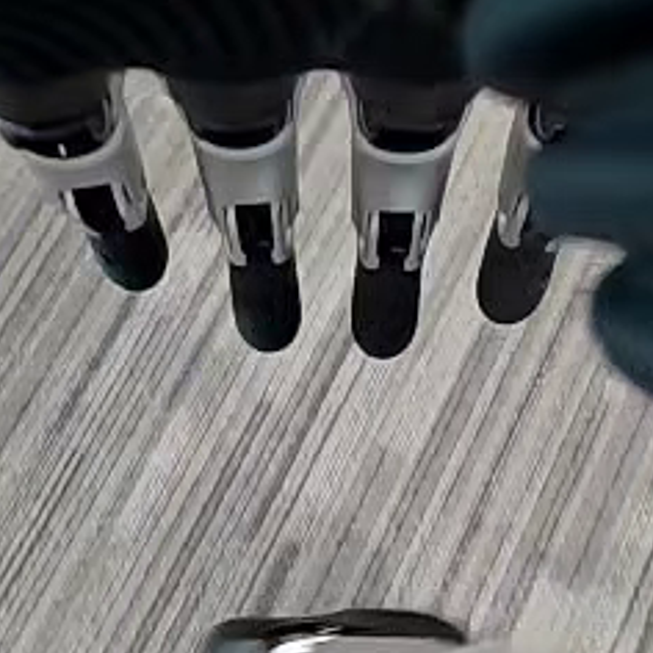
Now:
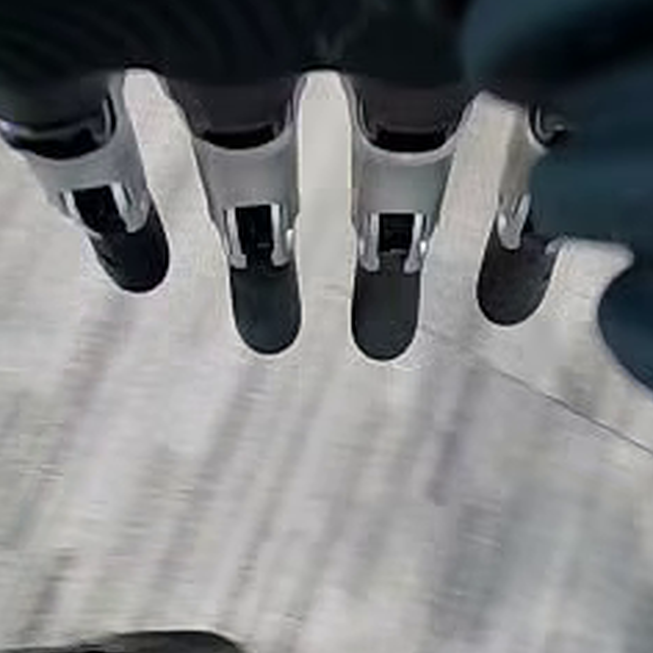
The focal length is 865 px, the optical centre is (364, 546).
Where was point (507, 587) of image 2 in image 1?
out of view
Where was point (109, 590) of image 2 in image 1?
[331, 577]
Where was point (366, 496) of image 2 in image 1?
[576, 483]
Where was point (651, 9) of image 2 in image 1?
on the gripper
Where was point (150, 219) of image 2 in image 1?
on the gripper
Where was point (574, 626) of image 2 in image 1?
out of view
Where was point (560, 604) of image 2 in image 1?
out of view
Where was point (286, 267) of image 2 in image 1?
on the gripper
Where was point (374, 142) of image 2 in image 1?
on the gripper
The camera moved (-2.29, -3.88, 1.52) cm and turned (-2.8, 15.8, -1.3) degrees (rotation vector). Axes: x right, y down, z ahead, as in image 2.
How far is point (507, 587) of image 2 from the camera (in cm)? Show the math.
Match in image 1: out of view, so can't triangulate
Estimated depth ≈ 64.2 cm
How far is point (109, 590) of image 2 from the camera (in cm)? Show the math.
Match in image 1: (331, 577)
Lens distortion: small
With the camera's turn undone = (331, 577) rotated by (2.8, -15.8, 1.3) degrees = (83, 531)
Shift in y = 531 - 590 = -59 px
Pixels from centre = 531 - 546 = -15 px
Depth = (focal length · move down - pixels from centre · move ahead) / shift = (865 · (-3.88) - (-15) · 1.52) / (-59) = (-3356.2 - (-22.8)) / (-59) = -3333.4 / (-59) = 56.5 cm
